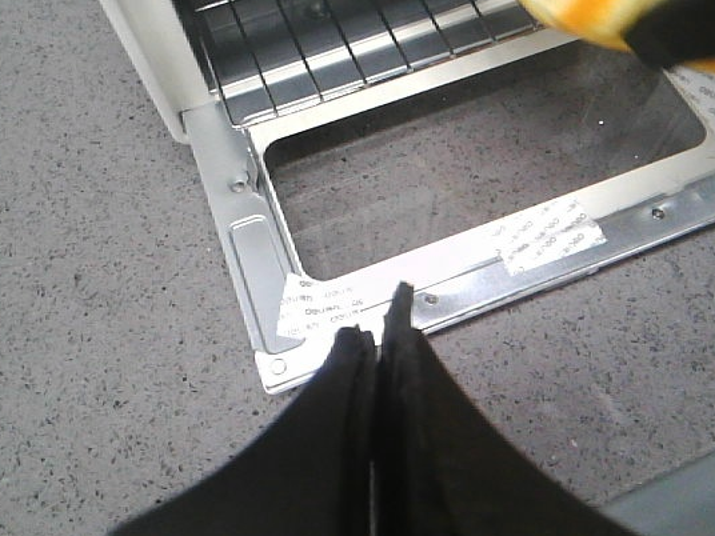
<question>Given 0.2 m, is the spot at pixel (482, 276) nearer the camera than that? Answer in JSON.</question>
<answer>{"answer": false}</answer>
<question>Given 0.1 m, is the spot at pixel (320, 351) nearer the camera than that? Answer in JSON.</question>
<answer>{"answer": false}</answer>
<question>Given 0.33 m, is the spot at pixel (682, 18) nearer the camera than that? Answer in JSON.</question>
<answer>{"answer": true}</answer>
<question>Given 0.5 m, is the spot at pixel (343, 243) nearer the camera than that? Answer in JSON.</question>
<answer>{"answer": true}</answer>
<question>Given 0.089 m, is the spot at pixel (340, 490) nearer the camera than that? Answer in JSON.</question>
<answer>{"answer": true}</answer>
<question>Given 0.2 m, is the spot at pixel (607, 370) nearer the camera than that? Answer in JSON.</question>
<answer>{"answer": false}</answer>
